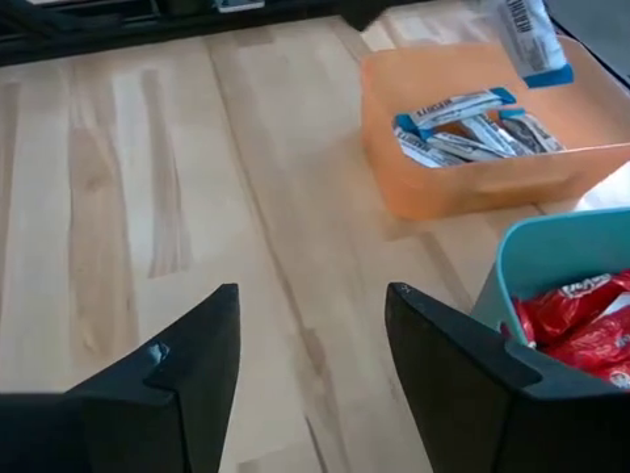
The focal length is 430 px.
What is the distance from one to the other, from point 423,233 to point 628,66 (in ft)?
7.25

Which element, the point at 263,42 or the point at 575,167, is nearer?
the point at 575,167

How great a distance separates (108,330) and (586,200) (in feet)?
1.22

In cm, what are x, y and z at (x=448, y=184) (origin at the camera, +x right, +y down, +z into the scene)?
(8.9, -3.5, 29.6)

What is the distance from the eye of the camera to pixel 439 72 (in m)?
0.37

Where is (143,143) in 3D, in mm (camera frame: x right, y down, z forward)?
(-148, -80, 359)

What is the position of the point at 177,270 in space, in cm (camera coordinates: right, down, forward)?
(-9.6, 2.3, 29.5)

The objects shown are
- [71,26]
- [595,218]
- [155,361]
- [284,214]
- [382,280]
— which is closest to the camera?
[155,361]

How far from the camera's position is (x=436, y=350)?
0.09 metres

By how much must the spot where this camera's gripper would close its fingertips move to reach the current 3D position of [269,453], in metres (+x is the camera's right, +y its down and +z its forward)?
(-0.028, 0.103, 0.127)

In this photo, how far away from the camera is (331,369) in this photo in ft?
0.87

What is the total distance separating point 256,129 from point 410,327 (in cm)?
31.2

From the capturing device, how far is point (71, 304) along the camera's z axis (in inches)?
10.81

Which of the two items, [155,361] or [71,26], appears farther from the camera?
[71,26]

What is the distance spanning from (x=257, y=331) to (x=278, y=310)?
2.0 cm

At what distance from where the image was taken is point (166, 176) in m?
0.34

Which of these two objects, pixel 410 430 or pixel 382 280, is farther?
pixel 382 280

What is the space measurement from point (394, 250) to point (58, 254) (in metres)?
0.24

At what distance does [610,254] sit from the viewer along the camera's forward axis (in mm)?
276

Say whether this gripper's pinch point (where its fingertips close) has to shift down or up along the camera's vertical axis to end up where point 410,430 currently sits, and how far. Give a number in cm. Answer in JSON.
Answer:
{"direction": "down", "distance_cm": 9.3}

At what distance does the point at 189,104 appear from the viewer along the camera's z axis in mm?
391

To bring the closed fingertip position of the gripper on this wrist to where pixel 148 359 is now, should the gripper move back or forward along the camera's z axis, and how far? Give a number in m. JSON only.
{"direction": "back", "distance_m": 0.045}

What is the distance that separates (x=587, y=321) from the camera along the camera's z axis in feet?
0.87

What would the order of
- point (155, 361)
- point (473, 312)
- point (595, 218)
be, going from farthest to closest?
point (473, 312), point (595, 218), point (155, 361)

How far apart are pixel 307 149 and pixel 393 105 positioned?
3.43 inches

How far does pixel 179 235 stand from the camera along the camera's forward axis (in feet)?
1.02

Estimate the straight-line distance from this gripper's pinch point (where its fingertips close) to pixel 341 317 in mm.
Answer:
179
